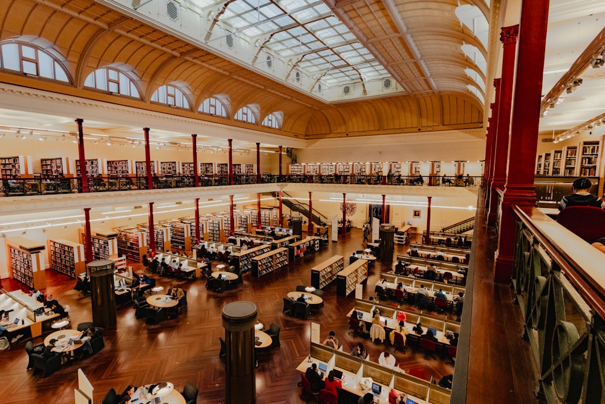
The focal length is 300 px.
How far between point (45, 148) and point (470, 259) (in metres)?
17.2

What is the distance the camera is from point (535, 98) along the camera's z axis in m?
2.48

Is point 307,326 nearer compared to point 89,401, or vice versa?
point 89,401

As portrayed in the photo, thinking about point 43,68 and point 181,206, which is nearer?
point 43,68

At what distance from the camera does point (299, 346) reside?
7.71 m

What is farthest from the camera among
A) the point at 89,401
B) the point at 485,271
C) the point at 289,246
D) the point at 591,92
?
the point at 289,246

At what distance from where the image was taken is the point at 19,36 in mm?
9125

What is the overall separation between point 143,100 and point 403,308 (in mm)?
13115

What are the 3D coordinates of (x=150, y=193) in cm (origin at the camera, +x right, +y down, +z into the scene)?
(-666, -37, 1319)

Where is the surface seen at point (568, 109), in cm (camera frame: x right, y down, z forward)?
(751, -261, 847)

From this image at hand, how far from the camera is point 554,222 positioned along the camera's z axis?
169 centimetres

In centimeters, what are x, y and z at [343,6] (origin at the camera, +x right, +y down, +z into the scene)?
(112, -525, 808)

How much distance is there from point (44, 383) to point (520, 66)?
976cm

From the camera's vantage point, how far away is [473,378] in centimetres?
123

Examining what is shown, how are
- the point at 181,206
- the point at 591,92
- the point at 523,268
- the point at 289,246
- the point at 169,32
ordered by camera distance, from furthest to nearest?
the point at 181,206
the point at 289,246
the point at 169,32
the point at 591,92
the point at 523,268

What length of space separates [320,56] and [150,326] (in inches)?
522

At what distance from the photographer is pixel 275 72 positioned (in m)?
14.3

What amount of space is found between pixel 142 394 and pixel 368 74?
57.1ft

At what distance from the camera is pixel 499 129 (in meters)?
4.43

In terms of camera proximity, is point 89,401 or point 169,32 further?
point 169,32

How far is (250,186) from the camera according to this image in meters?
18.4

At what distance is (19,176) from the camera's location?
38.2ft

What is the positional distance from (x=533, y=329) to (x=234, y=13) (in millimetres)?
12427
